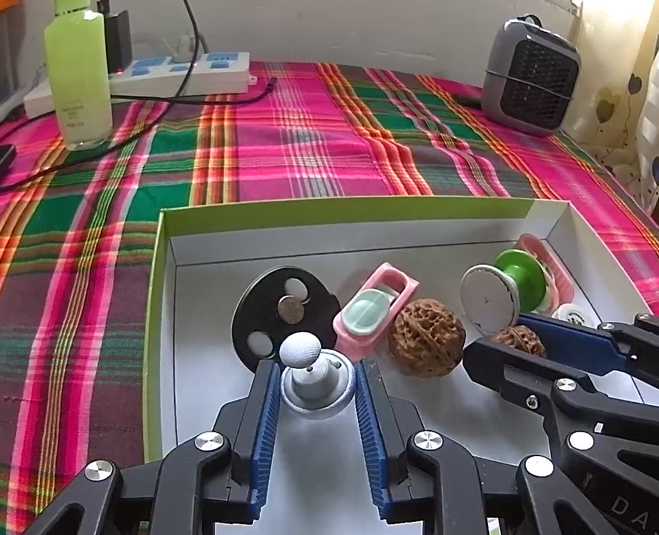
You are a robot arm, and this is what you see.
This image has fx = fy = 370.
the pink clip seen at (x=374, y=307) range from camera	5.5 inches
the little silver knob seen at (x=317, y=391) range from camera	4.5 inches
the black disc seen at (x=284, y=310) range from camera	5.1 inches
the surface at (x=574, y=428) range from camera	3.2 inches
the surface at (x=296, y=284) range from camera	5.4 inches
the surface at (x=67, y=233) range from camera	6.8 inches
